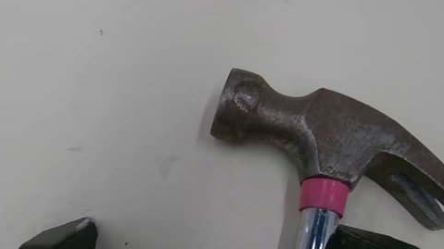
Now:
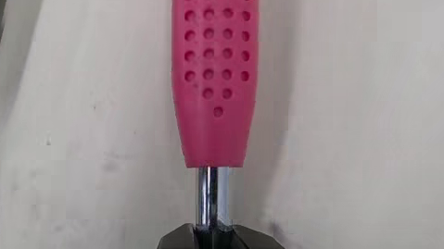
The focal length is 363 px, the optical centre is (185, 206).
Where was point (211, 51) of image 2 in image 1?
moved
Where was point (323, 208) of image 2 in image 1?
out of view
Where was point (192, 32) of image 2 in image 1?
moved
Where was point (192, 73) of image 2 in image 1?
moved
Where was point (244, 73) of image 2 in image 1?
moved
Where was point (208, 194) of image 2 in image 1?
moved
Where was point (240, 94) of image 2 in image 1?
moved
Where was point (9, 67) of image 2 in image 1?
out of view
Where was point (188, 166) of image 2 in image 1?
moved
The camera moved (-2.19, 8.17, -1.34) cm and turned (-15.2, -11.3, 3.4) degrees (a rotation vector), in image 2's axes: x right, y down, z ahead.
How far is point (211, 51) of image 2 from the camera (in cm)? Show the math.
Same point in image 1: it moved, so can't triangulate
Depth ~ 8.9 cm
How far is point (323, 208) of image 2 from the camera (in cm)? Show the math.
Same point in image 1: out of view, so can't triangulate
Depth ~ 10.9 cm
